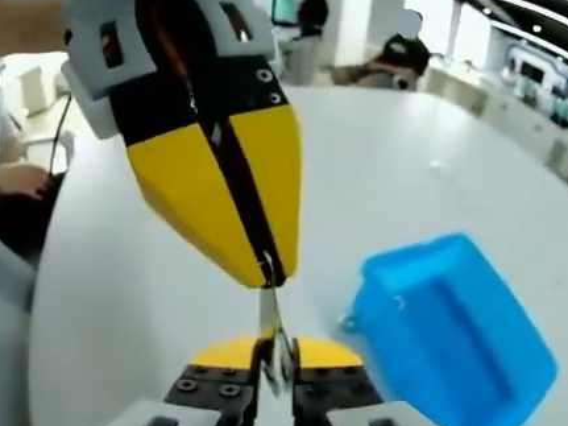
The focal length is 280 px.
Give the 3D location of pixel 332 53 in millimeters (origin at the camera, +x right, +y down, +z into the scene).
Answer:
(683, -2162, 3326)

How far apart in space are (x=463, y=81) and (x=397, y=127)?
2517 mm

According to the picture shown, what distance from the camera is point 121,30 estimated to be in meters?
0.066

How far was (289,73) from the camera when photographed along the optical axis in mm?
1965

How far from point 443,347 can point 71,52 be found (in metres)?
0.295

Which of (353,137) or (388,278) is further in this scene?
(353,137)

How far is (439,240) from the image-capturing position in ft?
0.722

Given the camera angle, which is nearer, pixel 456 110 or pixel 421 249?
pixel 421 249

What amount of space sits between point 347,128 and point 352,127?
0.015 metres

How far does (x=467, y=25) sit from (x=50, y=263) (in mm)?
5699

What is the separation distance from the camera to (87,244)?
239 millimetres

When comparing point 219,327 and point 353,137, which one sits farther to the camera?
point 353,137

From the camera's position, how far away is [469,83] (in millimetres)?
2116

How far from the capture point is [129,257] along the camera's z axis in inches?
9.32

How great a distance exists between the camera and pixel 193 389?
0.064 meters

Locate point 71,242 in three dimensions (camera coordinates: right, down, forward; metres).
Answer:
(-0.228, 0.034, 0.237)

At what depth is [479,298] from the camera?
0.660 feet
